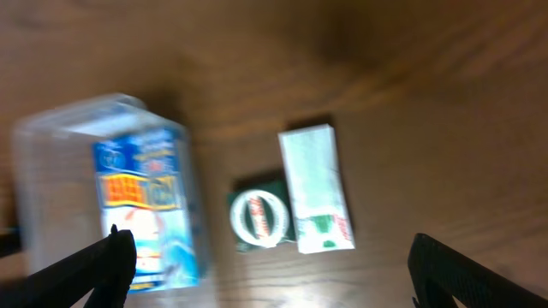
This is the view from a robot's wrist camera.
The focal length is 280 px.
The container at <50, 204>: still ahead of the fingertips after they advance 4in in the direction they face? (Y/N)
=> Y
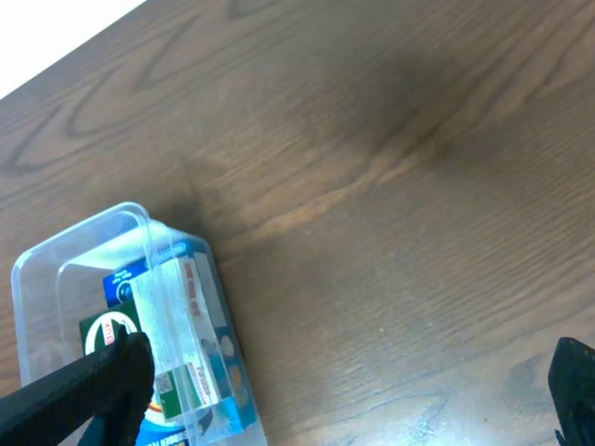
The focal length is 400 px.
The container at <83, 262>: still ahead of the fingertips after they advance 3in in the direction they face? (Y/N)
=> Y
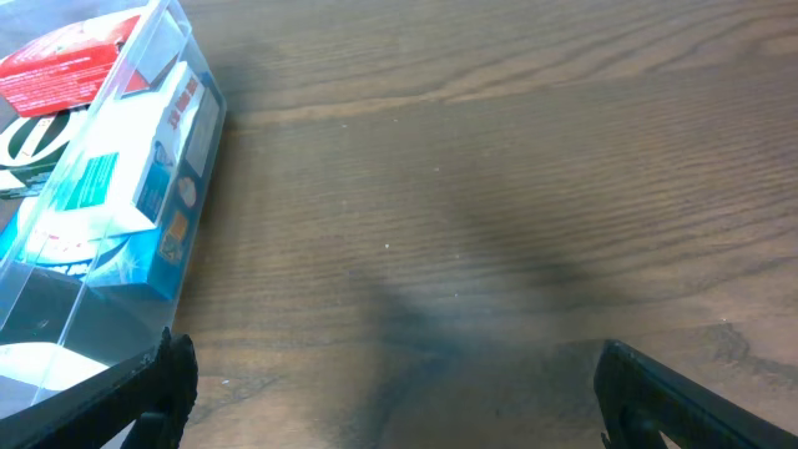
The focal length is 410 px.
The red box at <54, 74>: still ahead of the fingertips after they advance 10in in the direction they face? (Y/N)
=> N
